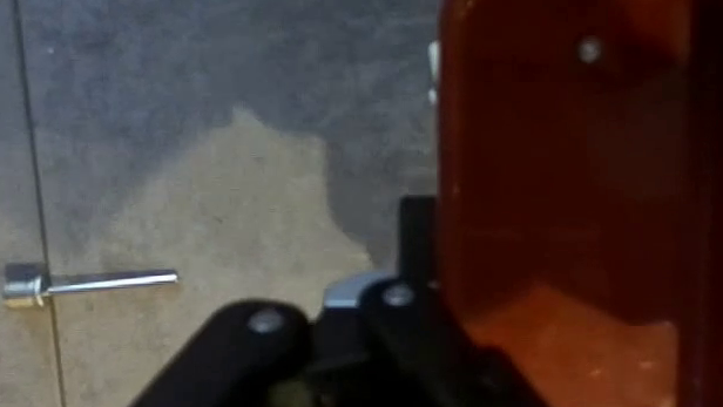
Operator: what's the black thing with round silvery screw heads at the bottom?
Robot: part of the gripper
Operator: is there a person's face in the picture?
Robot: no, there isn't one
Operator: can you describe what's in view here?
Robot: there's a grey-beige surface with a shadow across its upper part and a thin dark line running down the left. a shiny metal piece with a thin rod sits on the left, and a big glossy reddish-orange object fills the right side. dark gripper parts poke in from the bottom, a bit blurry.
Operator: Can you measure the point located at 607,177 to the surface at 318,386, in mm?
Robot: approximately 66 mm
